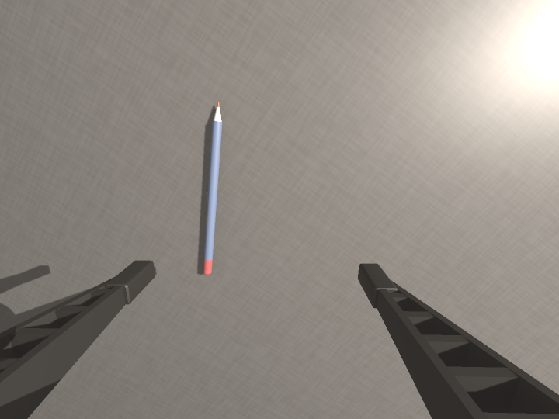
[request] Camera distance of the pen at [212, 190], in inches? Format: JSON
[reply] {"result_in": 8.2}
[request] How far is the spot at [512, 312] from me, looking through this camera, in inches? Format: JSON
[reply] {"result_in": 9.0}
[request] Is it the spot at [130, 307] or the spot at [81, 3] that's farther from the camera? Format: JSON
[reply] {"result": "spot at [130, 307]"}
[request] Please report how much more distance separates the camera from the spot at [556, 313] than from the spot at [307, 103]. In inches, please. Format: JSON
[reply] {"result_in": 1.3}
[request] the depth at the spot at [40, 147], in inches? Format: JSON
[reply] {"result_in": 8.4}
